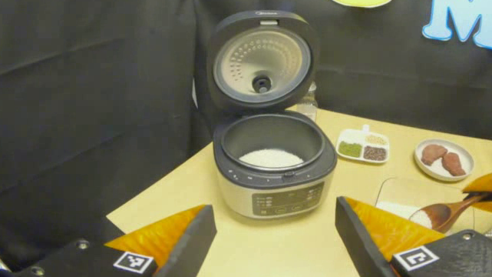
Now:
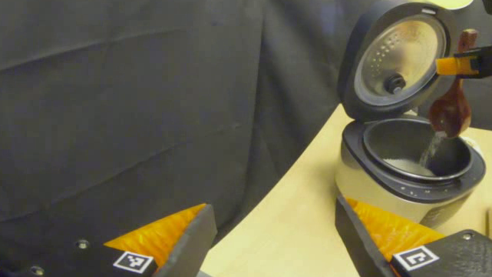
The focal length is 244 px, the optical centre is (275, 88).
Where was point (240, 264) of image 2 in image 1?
[135, 217]
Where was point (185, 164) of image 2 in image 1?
[131, 149]
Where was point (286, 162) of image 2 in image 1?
hidden
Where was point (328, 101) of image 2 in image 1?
hidden
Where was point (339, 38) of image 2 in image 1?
hidden
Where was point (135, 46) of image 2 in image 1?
[85, 55]
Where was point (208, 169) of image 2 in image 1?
[152, 154]
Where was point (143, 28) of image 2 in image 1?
[91, 40]
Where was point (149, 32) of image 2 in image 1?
[95, 43]
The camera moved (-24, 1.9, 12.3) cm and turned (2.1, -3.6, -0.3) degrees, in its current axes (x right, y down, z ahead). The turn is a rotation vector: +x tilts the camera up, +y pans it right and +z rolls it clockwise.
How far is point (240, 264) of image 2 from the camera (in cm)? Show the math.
Same point in image 1: (135, 217)
Lens distortion: too large to triangulate
Depth by eye ≈ 30.5 cm
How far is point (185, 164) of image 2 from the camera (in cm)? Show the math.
Same point in image 1: (131, 149)
Lens distortion: too large to triangulate
Depth by eye ≈ 77.4 cm
